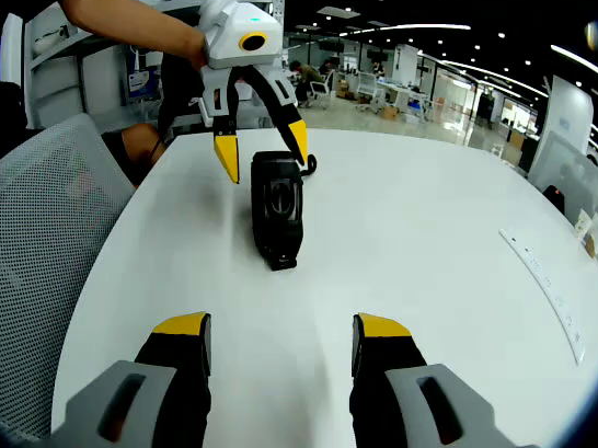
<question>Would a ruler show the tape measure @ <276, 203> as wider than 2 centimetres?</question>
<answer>Yes.</answer>
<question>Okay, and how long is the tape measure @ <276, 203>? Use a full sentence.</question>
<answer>A ruler laid along the tape measure @ <276, 203> would read about 11.2 centimetres.</answer>
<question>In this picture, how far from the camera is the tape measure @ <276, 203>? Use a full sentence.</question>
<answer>The photo places the tape measure @ <276, 203> at a depth of 20.6 centimetres.</answer>
